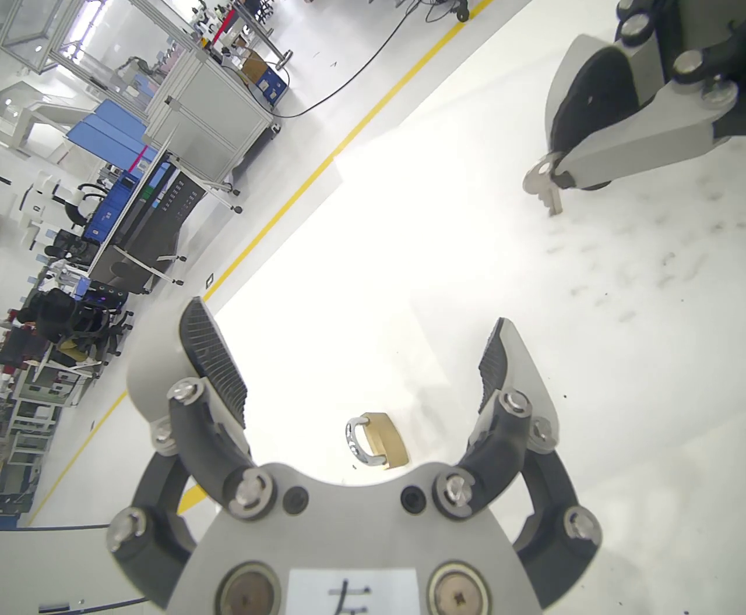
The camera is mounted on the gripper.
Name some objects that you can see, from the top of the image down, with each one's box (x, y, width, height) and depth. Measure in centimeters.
cardboard box: [242, 50, 27, 34]; 289.5 cm
blue box: [256, 68, 31, 38]; 307.4 cm
blue box: [83, 172, 55, 70]; 229.1 cm
black office chair: [36, 289, 97, 76]; 332.2 cm
brass padlock: [346, 412, 63, 57]; 21.3 cm

